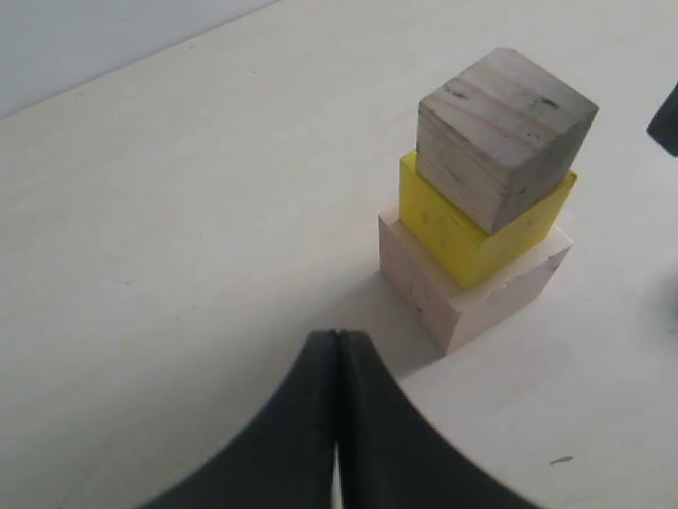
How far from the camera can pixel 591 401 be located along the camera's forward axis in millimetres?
326

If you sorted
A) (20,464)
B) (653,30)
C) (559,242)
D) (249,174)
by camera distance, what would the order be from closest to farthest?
(559,242), (20,464), (249,174), (653,30)

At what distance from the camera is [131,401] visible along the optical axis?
347 mm

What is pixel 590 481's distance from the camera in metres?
0.30

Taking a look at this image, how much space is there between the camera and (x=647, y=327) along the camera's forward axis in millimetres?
346

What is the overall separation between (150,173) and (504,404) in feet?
1.06

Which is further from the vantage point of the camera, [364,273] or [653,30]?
[653,30]

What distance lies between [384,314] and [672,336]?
18.6 cm

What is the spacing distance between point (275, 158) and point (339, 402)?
35.5cm

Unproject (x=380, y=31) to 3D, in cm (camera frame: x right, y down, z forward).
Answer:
(4.2, -19.2, 50.5)

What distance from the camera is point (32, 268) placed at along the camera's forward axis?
1.319 ft

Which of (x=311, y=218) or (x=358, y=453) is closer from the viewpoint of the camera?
(x=358, y=453)

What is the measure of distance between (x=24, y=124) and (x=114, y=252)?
0.576ft

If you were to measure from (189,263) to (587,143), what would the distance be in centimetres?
32.8

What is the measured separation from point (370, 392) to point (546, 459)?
275 mm

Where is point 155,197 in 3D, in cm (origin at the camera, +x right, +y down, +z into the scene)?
(-14.8, -2.7, 42.7)

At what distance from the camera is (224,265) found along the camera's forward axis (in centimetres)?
39.1

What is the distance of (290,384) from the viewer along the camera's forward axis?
0.09 m

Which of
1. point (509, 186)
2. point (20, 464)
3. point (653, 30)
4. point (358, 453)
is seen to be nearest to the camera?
point (358, 453)

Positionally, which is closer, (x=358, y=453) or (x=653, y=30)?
(x=358, y=453)

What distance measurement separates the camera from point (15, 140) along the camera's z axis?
0.47 metres

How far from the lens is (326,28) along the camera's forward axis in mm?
512

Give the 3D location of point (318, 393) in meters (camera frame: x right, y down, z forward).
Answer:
(-0.003, 0.027, 0.087)
